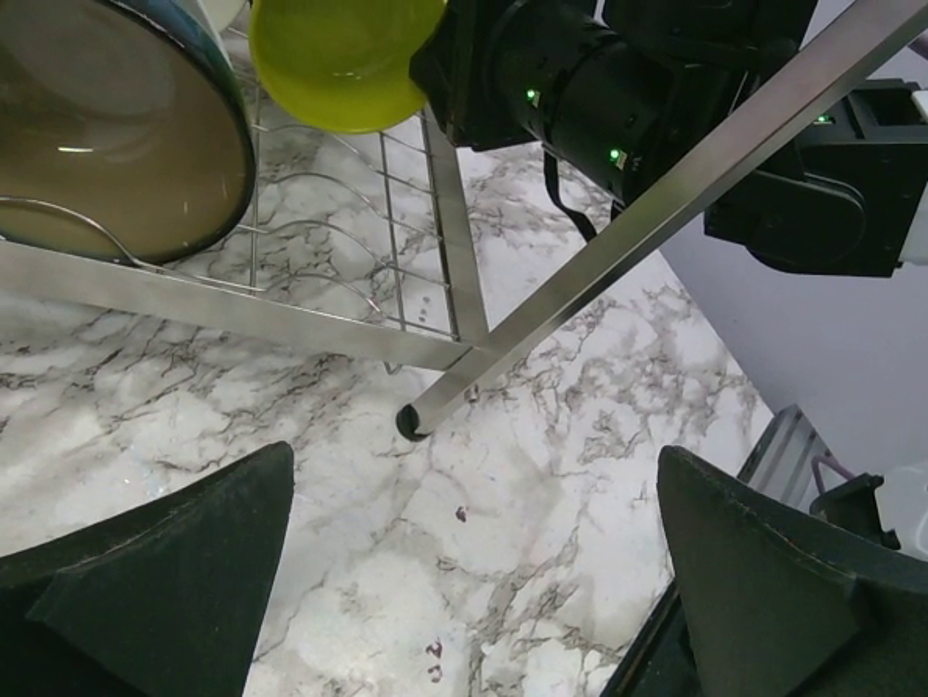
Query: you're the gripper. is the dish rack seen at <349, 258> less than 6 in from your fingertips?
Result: no
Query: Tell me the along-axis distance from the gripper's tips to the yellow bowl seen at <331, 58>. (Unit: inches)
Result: 11.8 in
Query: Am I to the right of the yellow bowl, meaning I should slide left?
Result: yes
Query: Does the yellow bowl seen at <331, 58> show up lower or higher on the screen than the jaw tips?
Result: higher
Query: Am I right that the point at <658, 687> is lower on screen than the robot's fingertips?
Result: yes
